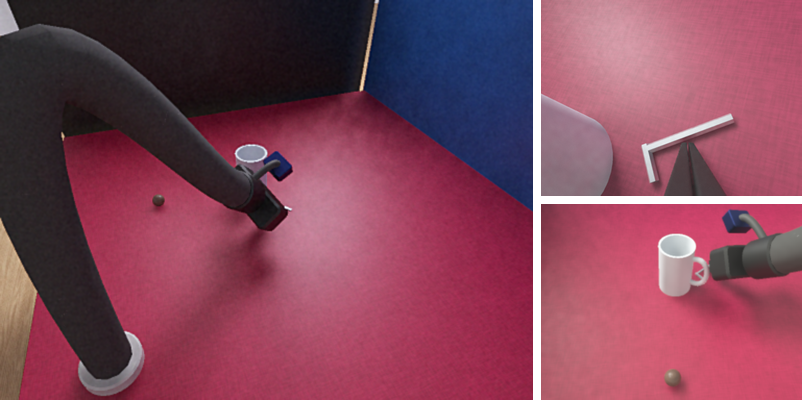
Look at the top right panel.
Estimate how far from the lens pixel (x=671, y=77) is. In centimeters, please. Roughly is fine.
Estimated at 15 centimeters.

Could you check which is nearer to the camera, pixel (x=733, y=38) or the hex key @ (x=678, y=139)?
The hex key @ (x=678, y=139) is the nearer one.

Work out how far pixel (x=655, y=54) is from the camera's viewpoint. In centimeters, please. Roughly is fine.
Roughly 17 centimeters from the viewpoint.

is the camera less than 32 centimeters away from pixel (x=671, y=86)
yep

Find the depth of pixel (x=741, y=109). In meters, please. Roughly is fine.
About 0.13 meters.

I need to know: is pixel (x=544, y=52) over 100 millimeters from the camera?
yep

